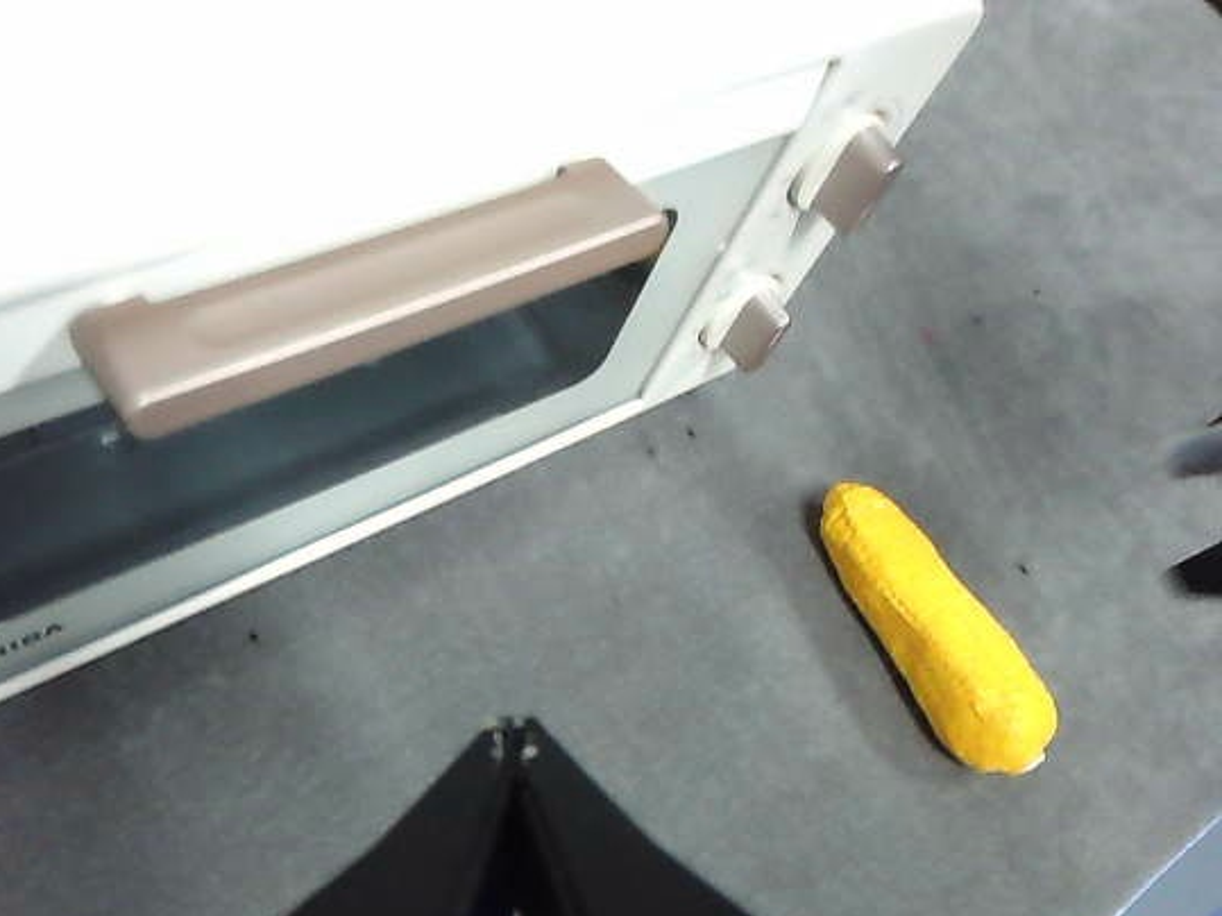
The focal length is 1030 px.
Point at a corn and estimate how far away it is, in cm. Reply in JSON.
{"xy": [935, 624], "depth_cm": 40.4}
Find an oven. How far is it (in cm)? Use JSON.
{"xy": [295, 341], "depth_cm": 20.8}
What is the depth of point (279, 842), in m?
0.342
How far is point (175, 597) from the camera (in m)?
0.330
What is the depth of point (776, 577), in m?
0.438
